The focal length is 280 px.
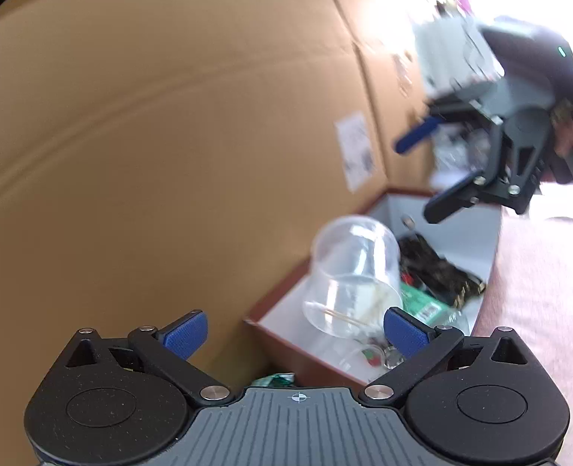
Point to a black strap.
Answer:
(439, 267)

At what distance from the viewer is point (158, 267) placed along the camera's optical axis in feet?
0.709

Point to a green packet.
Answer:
(420, 303)

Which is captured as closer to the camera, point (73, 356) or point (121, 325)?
point (73, 356)

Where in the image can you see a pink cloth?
[539, 290]

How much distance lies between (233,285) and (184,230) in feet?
0.259

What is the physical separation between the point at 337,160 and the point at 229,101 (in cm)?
17.5

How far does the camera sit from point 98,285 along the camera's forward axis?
17.9 centimetres

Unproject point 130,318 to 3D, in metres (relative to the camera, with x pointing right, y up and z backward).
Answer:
(-0.132, -0.071, -0.201)

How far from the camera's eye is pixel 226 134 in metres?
0.249

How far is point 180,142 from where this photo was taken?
218mm

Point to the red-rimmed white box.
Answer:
(281, 340)

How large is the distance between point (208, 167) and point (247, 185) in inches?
1.85

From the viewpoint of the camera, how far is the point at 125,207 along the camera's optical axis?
19.2 centimetres

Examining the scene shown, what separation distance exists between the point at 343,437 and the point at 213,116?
255mm

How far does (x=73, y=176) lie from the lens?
157mm

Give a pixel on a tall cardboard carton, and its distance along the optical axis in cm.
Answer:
[173, 159], 21.6 cm

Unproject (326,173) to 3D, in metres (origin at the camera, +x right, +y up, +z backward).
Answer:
(0.052, 0.077, -0.353)

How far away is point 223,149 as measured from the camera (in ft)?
0.817

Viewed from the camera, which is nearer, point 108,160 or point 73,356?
point 73,356

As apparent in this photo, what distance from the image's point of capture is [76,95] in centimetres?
14.5
